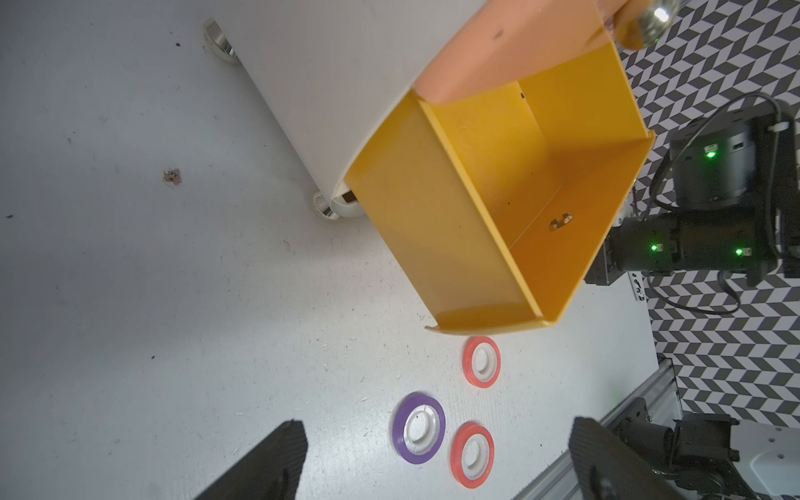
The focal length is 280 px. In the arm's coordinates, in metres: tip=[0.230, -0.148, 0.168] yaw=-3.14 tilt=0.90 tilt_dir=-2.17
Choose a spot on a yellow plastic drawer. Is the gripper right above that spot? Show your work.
Yellow plastic drawer: at (465, 174)
Where the gripper would land: (307, 376)
Offset right in the image ≈ 0.002 m
Offset up in the image ≈ 0.078 m
Image right, in the arm's axes = (cos(yaw), sin(yaw)) = (cos(-3.14), sin(-3.14)) = (-1.000, -0.002)
Image up, in the arm's axes = (-sin(yaw), cos(yaw)) = (0.002, -1.000)
Move = offset right × image right + offset up × image up = 0.002 × (-1.000, -0.002) + 0.078 × (0.002, -1.000) = (-0.002, -0.078) m
Target = tip + move = (0.230, -0.148) + (-0.002, -0.078) = (0.228, -0.226) m
Length of the move = √((-0.002)² + (-0.078)²) = 0.078 m
Lined up (within 0.02 m)? 0.078 ≥ 0.02, so no
